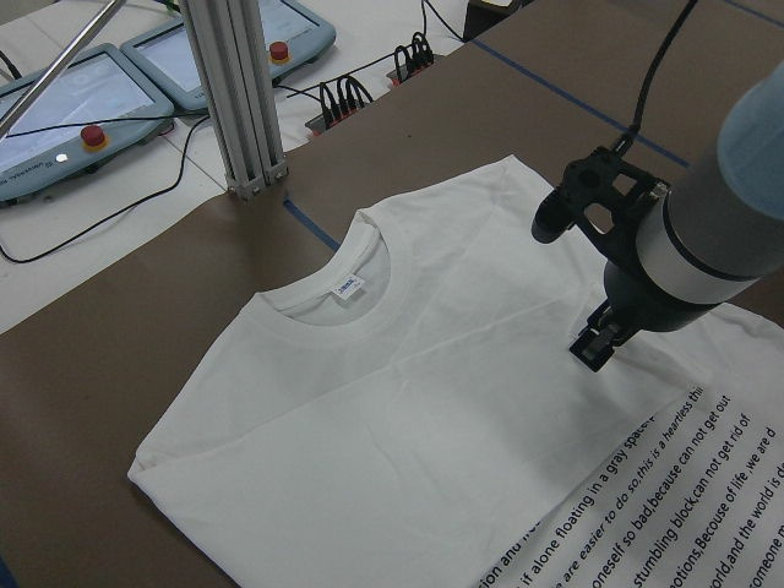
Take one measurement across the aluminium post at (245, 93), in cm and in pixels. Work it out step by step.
Actual span ≈ 6.3 cm
Edges: (208, 100), (272, 89)
Apparent span = √((272 - 208)² + (100 - 89)²) = 65 px
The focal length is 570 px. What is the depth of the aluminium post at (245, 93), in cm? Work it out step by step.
Depth = focal length × actual span / apparent span = 570 × 6.3 / 65 = 55.2 cm
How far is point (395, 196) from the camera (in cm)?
66.0
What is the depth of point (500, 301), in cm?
58.1
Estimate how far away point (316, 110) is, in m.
0.879
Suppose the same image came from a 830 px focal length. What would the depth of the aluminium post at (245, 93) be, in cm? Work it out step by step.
Depth = focal length × actual span / apparent span = 830 × 6.3 / 65 = 80.4 cm
